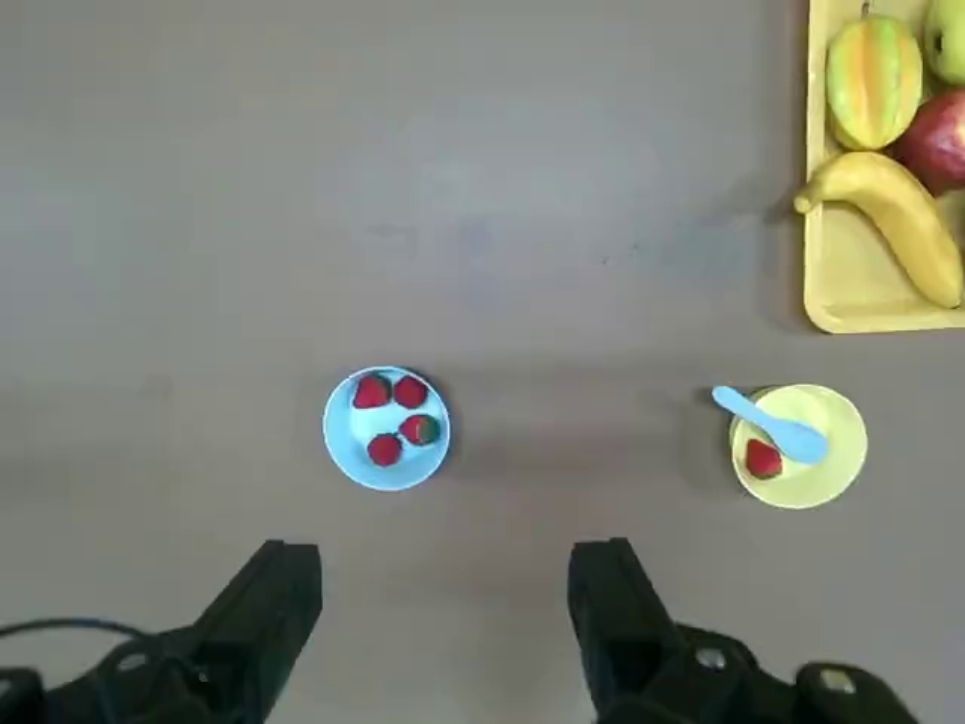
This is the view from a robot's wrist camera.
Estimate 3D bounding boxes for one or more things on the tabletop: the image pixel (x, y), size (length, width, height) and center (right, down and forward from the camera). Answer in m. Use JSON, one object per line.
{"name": "yellow bowl", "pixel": [799, 486], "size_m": [0.117, 0.113, 0.046], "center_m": [0.292, 0.075, 0.550]}
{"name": "blue bowl", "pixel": [347, 430], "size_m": [0.121, 0.112, 0.040], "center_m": [-0.092, 0.064, 0.574]}

